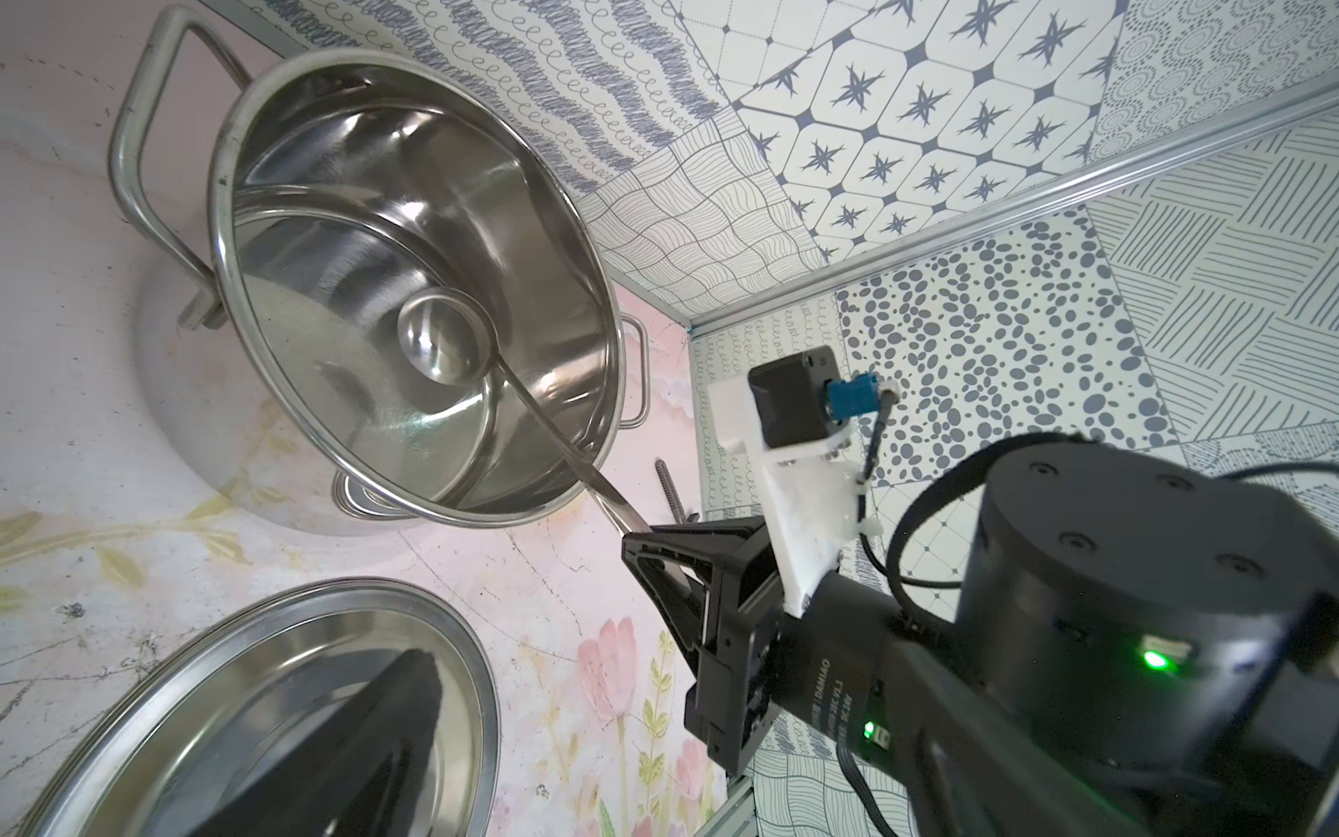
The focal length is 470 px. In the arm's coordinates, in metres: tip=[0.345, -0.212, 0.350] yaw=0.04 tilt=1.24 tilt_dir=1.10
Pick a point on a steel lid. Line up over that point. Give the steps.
Steel lid: pixel (234, 699)
Going straight down, the gripper lands at: (183, 681)
Offset right in the picture ~ 0.026 m
Offset up in the picture ~ -0.008 m
Picture right, in the arm's axes = (cos(yaw), sin(yaw)) = (cos(0.04), sin(0.04)) = (0.999, 0.040)
Picture up, in the arm's axes = (-sin(yaw), cos(yaw)) = (-0.040, 0.999)
Move = offset right * picture right + offset up * picture up = 0.026 * (0.999, 0.040) + (-0.008) * (-0.040, 0.999) = (0.026, -0.007) m
New position = tip + move = (0.345, -0.212) + (0.026, -0.007) = (0.371, -0.219) m
Distance to move = sqrt(0.026**2 + (-0.007)**2) = 0.027 m
Lined up to begin with (within 0.02 m)? 0.027 >= 0.02, so no
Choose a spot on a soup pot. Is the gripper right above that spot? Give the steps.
Soup pot: pixel (379, 193)
Going straight down, the gripper lands at: (183, 681)
Offset right in the picture ~ -0.012 m (measured in the arm's xy plane; from this camera angle, the point appears right of the landing spot)
Offset up in the picture ~ 0.320 m
Picture right, in the arm's axes = (cos(yaw), sin(yaw)) = (cos(0.04), sin(0.04)) = (0.999, 0.040)
Picture up, in the arm's axes = (-sin(yaw), cos(yaw)) = (-0.040, 0.999)
Move = offset right * picture right + offset up * picture up = -0.012 * (0.999, 0.040) + 0.320 * (-0.040, 0.999) = (-0.025, 0.319) m
New position = tip + move = (0.345, -0.212) + (-0.025, 0.319) = (0.320, 0.107) m
Distance to move = sqrt((-0.025)**2 + 0.319**2) = 0.320 m
Lined up (within 0.02 m)? 0.320 >= 0.02, so no
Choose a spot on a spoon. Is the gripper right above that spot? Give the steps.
Spoon: pixel (448, 335)
Going straight down, the gripper lands at: (183, 681)
Offset right in the picture ~ 0.050 m
Offset up in the picture ~ 0.211 m
Picture right, in the arm's axes = (cos(yaw), sin(yaw)) = (cos(0.04), sin(0.04)) = (0.999, 0.040)
Picture up, in the arm's axes = (-sin(yaw), cos(yaw)) = (-0.040, 0.999)
Move = offset right * picture right + offset up * picture up = 0.050 * (0.999, 0.040) + 0.211 * (-0.040, 0.999) = (0.042, 0.213) m
New position = tip + move = (0.345, -0.212) + (0.042, 0.213) = (0.387, 0.001) m
Distance to move = sqrt(0.042**2 + 0.213**2) = 0.217 m
Lined up (within 0.02 m)? 0.217 >= 0.02, so no
